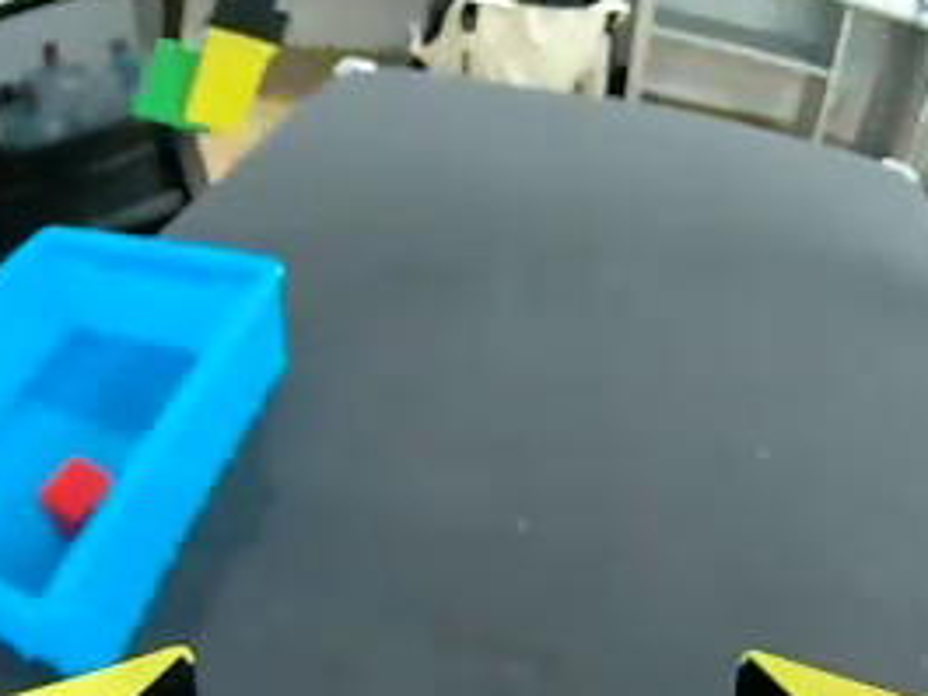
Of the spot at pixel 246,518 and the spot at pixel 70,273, the spot at pixel 246,518 is lower.
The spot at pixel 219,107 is 20 cm above the work surface.
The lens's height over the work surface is 28 cm.
